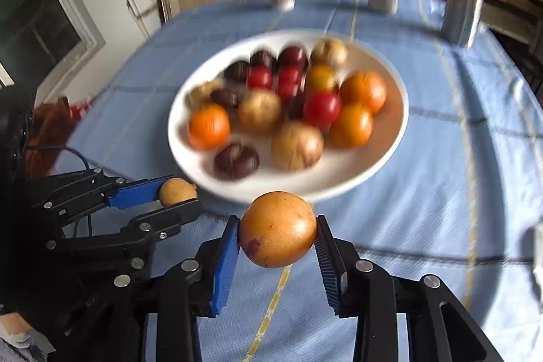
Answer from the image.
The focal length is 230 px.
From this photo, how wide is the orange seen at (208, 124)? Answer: Roughly 0.042m
